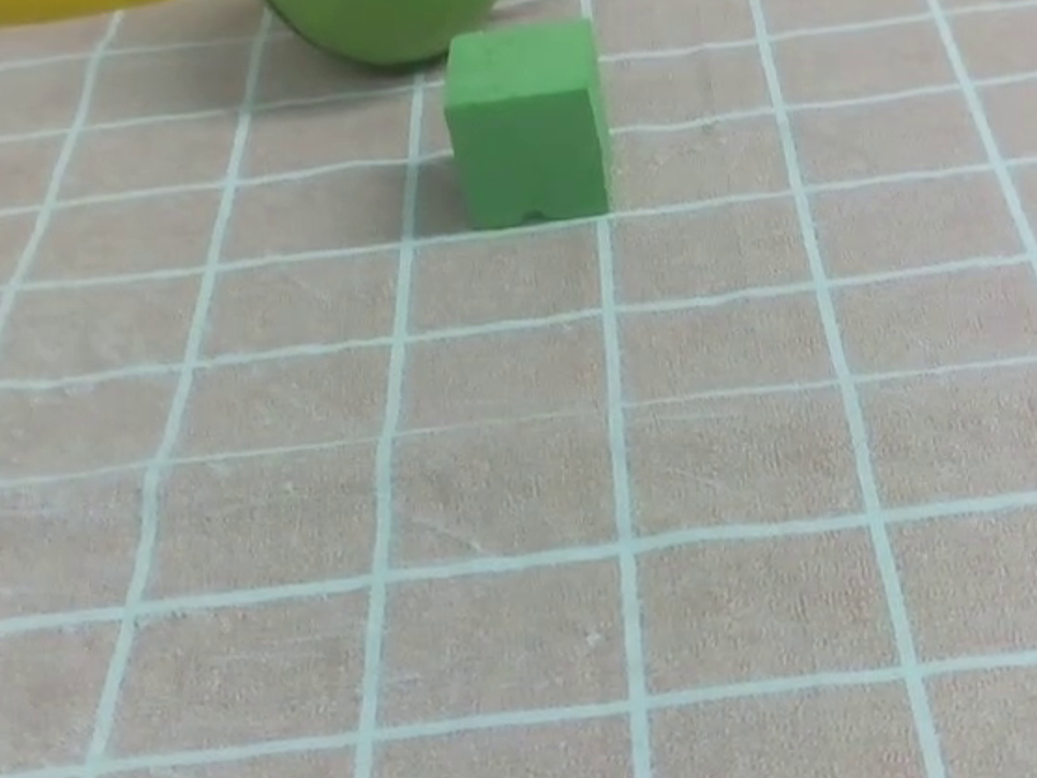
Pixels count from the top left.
What does the green cube measure across, in cm? No need to be exact. Digits only.

4

At what distance from the camera does the green cube appear, in cm? No need to be exact. Digits only.

40

